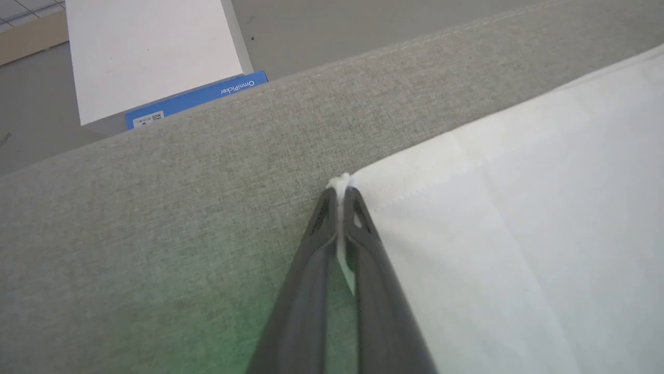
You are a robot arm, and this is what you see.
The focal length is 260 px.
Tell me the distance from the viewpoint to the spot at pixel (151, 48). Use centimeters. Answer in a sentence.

The camera sees the spot at pixel (151, 48) at a depth of 33.5 centimeters.

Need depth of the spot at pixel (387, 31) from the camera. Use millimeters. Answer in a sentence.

The spot at pixel (387, 31) sits 503 millimeters from the camera.

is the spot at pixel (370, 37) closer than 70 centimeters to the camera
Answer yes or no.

Yes

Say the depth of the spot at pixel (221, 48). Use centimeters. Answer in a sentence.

The depth of the spot at pixel (221, 48) is 33.7 centimeters.

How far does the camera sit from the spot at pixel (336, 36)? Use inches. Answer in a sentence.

Relative to the camera, the spot at pixel (336, 36) sits at a depth of 19.7 inches.

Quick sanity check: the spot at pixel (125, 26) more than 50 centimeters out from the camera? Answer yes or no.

No

